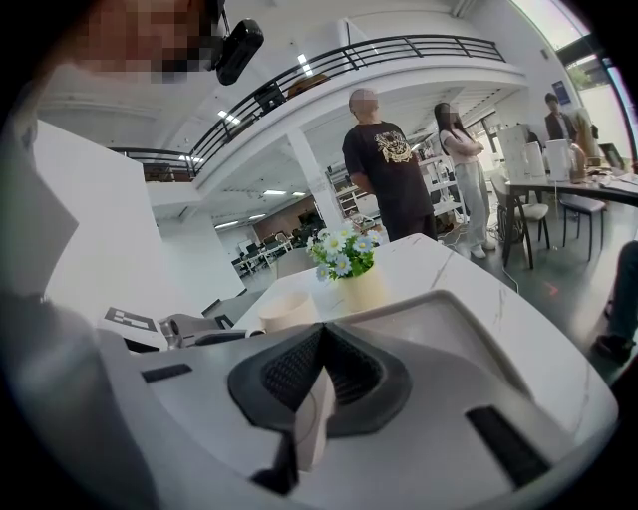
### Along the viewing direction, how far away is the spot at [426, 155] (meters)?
About 1.854 meters.

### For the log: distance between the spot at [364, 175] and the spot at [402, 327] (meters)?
About 0.868 meters.

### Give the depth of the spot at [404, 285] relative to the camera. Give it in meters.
About 0.318 meters.

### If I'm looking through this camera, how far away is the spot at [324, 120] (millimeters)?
About 1951 millimeters.

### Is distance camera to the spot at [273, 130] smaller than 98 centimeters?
No.

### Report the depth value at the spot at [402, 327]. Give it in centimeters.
About 20.4 centimeters.

